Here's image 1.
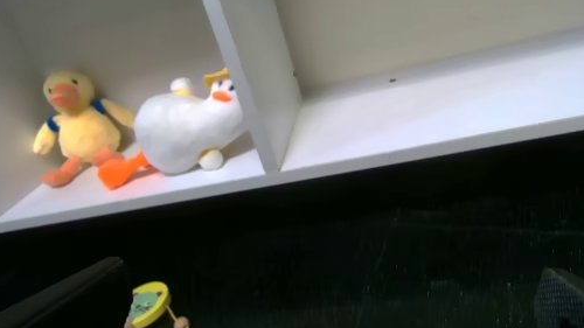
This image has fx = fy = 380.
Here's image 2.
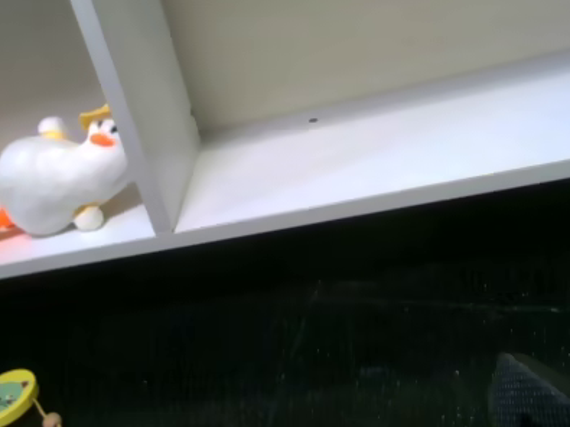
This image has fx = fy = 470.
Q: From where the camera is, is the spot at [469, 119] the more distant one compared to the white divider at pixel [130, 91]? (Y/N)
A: Y.
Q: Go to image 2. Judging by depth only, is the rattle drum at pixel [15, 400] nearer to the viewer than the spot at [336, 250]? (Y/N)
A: Y.
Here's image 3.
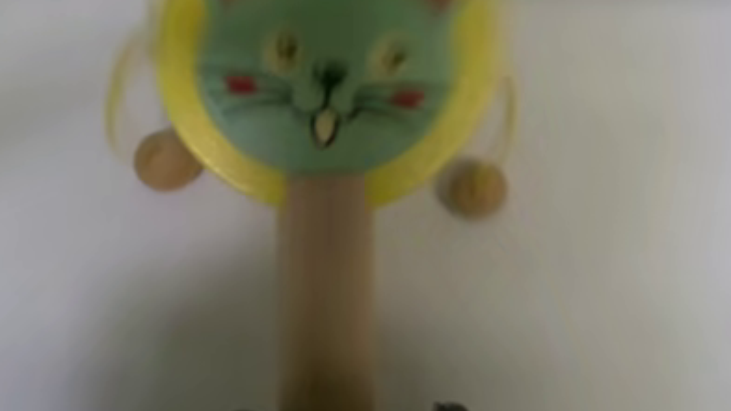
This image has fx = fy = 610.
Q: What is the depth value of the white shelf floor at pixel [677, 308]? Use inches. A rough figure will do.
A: 5
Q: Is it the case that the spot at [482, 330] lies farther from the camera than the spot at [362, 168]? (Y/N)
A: Y.
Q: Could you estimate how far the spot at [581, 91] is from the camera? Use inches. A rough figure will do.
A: 6
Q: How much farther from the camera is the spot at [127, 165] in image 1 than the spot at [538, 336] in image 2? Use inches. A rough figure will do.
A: 3
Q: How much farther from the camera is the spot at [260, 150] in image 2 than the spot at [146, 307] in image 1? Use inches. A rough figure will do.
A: 3
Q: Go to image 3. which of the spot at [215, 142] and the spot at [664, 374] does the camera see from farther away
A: spot at [664, 374]
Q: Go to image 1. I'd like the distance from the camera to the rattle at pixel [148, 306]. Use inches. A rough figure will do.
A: 14
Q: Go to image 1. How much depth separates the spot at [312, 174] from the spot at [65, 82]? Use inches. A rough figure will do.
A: 5
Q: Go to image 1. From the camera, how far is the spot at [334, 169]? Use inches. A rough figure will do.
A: 12
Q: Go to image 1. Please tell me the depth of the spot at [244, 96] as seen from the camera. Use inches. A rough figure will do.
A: 11
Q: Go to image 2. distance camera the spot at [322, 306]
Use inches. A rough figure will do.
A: 14
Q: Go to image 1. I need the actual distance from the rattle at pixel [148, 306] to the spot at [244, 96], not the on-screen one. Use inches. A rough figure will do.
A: 8
